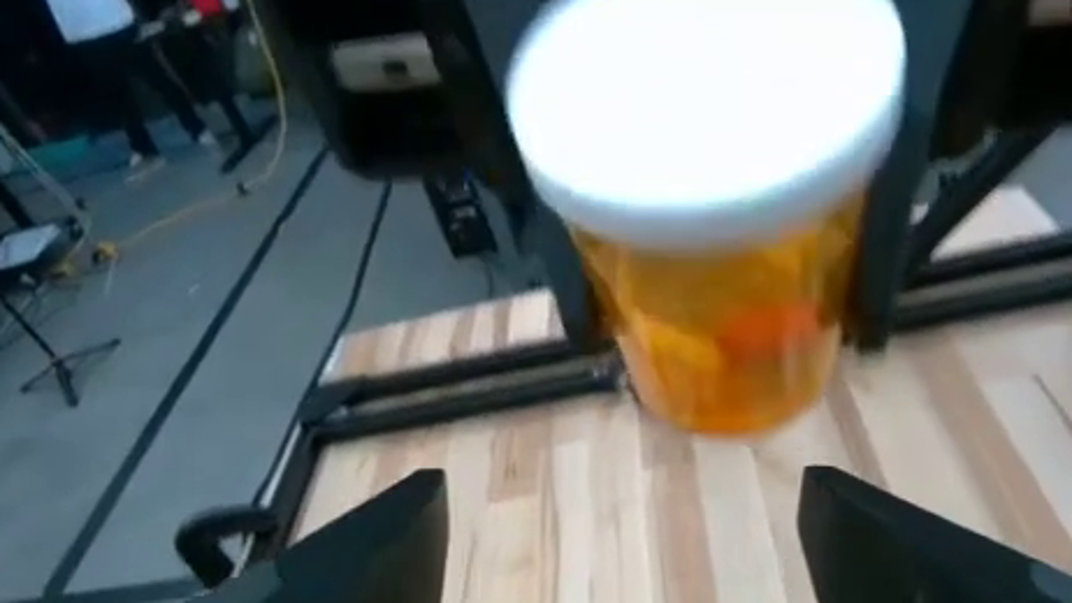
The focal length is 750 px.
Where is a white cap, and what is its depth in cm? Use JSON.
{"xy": [704, 89], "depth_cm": 8.5}
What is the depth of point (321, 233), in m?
3.316
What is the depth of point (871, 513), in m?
0.087
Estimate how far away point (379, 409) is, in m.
0.742
